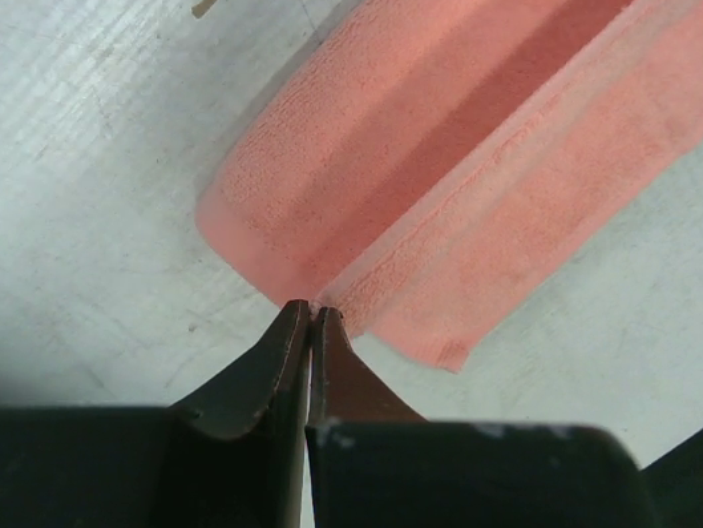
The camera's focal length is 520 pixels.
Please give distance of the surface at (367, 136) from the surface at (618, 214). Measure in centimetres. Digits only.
12.1
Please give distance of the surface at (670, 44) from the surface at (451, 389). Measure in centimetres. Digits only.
17.1
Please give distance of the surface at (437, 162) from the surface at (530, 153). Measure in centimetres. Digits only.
3.8
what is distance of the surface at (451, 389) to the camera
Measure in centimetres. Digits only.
25.9
